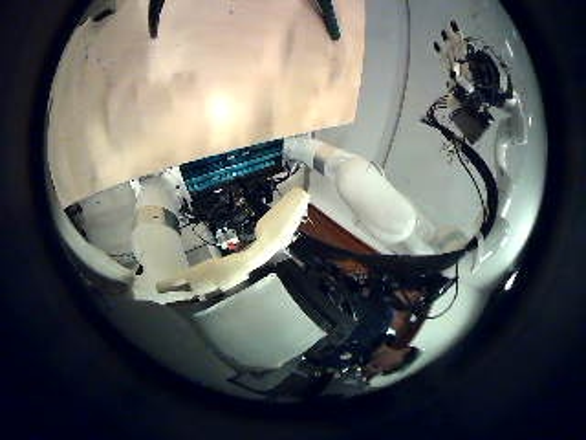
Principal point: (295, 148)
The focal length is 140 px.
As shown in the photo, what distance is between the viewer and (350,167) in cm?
31.6

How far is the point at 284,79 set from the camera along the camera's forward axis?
346 millimetres

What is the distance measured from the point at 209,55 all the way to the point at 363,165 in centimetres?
40.9

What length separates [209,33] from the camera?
188mm

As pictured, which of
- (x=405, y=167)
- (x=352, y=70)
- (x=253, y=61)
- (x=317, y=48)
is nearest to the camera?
(x=253, y=61)

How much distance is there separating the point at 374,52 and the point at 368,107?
453 millimetres

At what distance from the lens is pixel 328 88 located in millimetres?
477

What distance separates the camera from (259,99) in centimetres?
32.2

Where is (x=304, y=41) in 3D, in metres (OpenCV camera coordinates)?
(0.028, -0.306, 0.333)

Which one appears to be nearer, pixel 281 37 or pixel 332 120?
pixel 281 37

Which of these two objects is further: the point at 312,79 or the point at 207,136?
the point at 312,79

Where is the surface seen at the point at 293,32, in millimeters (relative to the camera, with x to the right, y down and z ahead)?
(-3, -310, 300)

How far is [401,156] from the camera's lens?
0.89m

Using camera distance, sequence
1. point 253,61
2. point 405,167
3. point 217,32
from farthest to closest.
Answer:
point 405,167
point 253,61
point 217,32

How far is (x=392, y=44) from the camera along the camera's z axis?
0.72 metres

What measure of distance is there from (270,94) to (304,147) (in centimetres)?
20.0

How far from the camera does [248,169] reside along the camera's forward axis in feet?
1.42

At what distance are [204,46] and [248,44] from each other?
95mm

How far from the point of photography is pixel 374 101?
973 millimetres

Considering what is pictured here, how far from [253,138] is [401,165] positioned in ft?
3.58

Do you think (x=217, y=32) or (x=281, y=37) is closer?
(x=217, y=32)

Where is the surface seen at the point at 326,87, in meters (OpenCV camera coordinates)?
(0.114, -0.221, 0.467)

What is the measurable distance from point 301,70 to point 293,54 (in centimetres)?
5.3
